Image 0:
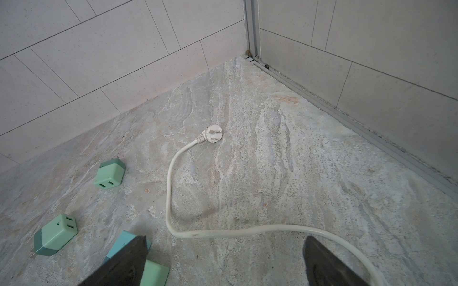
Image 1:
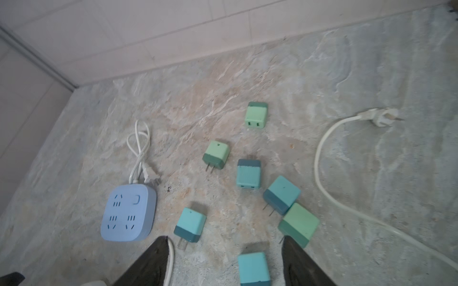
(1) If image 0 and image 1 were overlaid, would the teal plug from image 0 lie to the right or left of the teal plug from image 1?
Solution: left
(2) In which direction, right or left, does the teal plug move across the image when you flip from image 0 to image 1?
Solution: right
